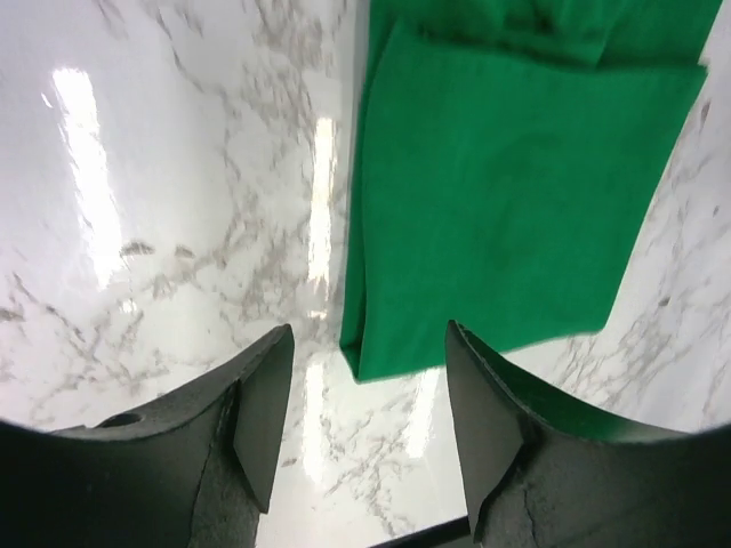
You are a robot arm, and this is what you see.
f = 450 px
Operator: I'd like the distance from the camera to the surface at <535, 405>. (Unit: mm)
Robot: 79 millimeters
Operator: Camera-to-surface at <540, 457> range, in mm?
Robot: 64 millimeters
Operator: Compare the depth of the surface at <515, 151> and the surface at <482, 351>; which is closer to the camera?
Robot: The surface at <482, 351>
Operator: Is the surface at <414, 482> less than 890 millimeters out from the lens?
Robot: Yes
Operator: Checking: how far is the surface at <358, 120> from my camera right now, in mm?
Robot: 215 millimeters
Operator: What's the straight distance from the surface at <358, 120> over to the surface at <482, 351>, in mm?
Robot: 142 millimeters
